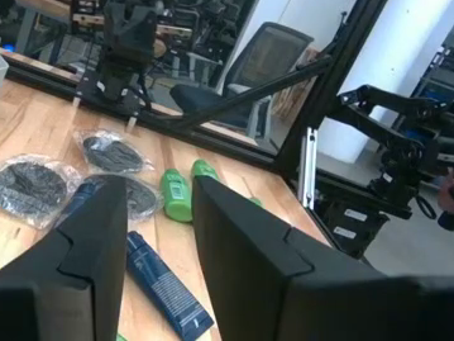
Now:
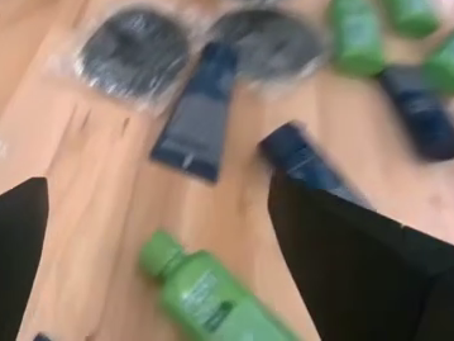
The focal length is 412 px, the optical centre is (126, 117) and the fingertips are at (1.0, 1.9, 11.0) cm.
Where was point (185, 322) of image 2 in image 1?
out of view
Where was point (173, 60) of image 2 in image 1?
[55, 194]
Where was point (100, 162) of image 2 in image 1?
out of view
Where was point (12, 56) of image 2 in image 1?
out of view
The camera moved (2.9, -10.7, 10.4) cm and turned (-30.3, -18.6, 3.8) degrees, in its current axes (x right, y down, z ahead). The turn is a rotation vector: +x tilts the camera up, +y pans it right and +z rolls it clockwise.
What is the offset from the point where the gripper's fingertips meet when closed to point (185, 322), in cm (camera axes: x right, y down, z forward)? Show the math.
Same point in image 1: out of view, so can't triangulate
Estimated depth ~ 19.6 cm
Right of the camera = (x - centre x) * depth / focal length = (185 - 126) * 19.6 / 412 = 2.8 cm
Down from the camera = (y - centre y) * depth / focal length = (322 - 117) * 19.6 / 412 = 9.8 cm
From the fingertips = (right, down, depth) - fingertips = (2.8, 9.8, 19.6) - (1.0, 1.9, 11.0) = (1.8, 7.9, 8.6) cm
Would closing now pinch that exact spot? no
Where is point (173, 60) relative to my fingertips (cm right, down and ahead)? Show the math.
Same point in image 1: (55, 194)
Lens distortion: small
Without the rotation = (55, 194) rotated by (30.3, 18.6, -3.8) degrees = (191, -32)
Shift in y = -32 - 60 = -92 px
Pixels from centre = -32 - 117 = -149 px
Depth = (focal length * move down - pixels from centre * move ahead) / shift = (412 * (-10.7) - (-149) * 10.4) / (-92) = (-4408.4 - (-1549.6)) / (-92) = -2858.8 / (-92) = 31.1 cm
Right of the camera = (x - centre x) * depth / focal length = (173 - 126) * 31.1 / 412 = 3.5 cm
Down from the camera = (y - centre y) * depth / focal length = (60 - 117) * 31.1 / 412 = -4.3 cm
From the fingertips = (right, down, depth) - fingertips = (3.5, -4.3, 31.1) - (1.0, 1.9, 11.0) = (2.5, -6.2, 20.1) cm
Would closing now pinch that exact spot? no
